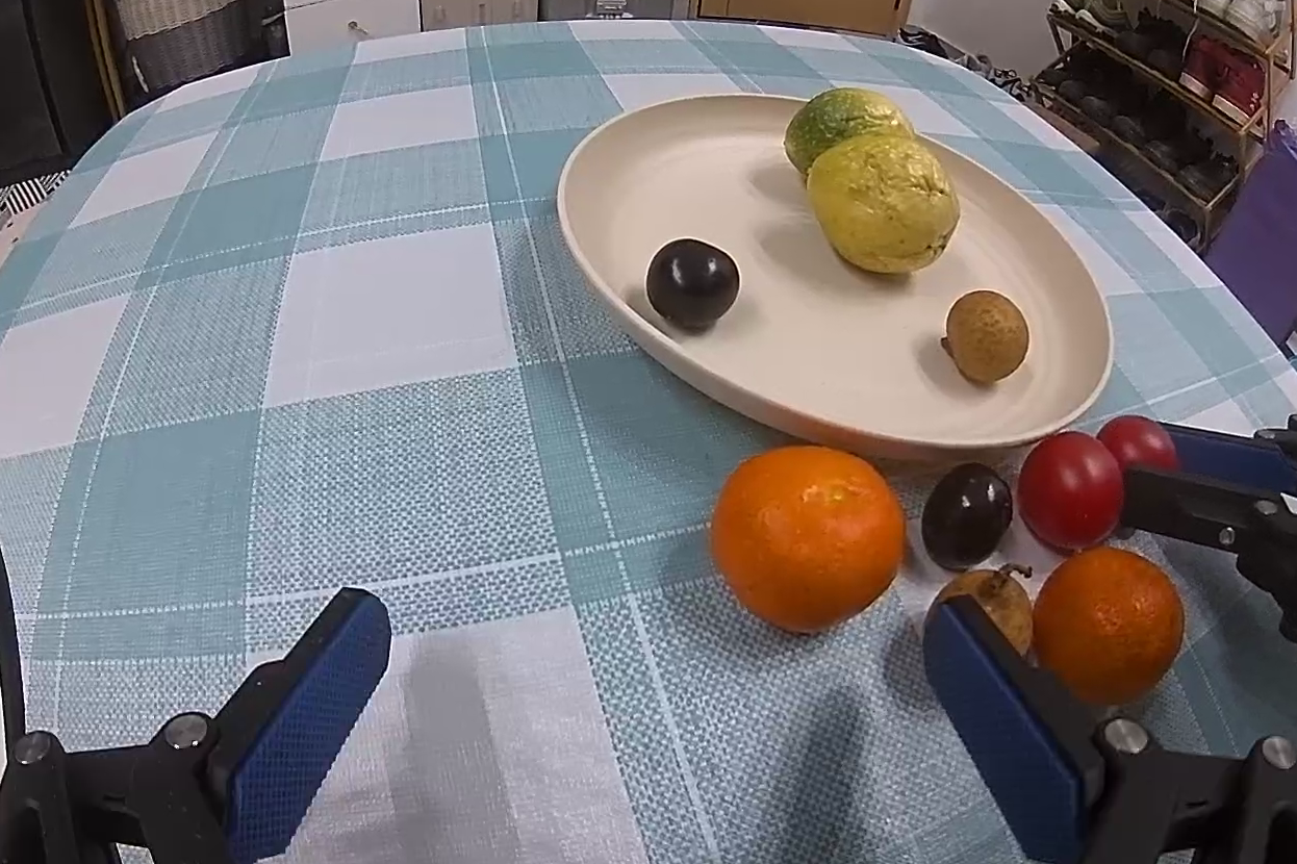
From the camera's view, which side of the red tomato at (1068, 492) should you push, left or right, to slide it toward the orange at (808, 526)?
Right.
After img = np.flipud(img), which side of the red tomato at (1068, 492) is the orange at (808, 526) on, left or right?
Left.
